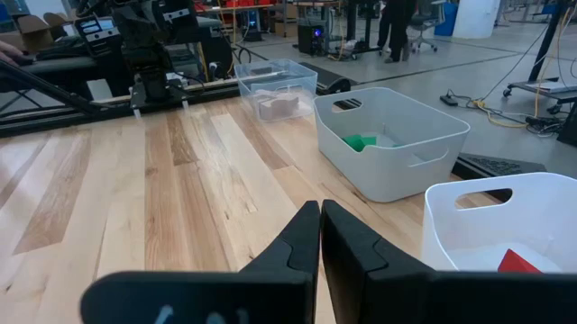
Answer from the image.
I'd like the distance from the camera to the spot at pixel (46, 267).
(A) 18.7 centimeters
(B) 29.5 centimeters
(C) 46.4 centimeters
=> B
Under 100 centimeters from the camera, the spot at pixel (549, 97)?
(A) Yes
(B) No
=> B
Tell me how far into the scene the spot at pixel (119, 153) sits, measured from the camera.
(A) 110.1 centimeters
(B) 238.3 centimeters
(C) 50.9 centimeters
(D) 23.5 centimeters
=> C
